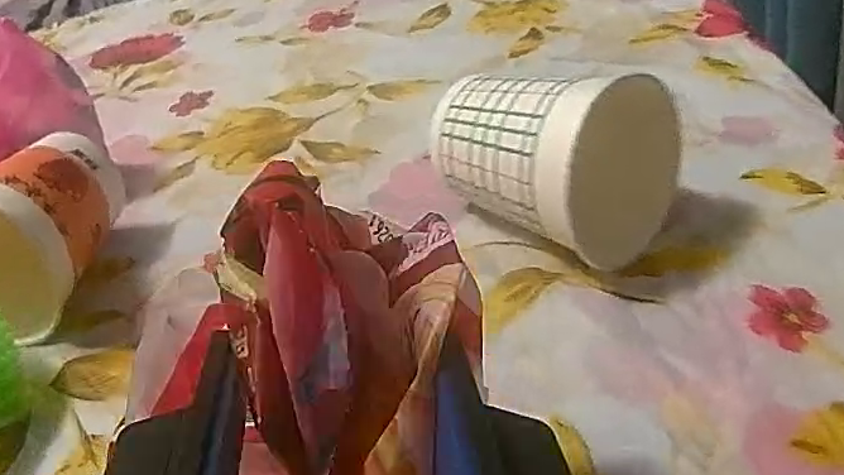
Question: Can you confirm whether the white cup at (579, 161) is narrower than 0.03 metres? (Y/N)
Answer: N

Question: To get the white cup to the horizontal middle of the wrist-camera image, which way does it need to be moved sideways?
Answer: left

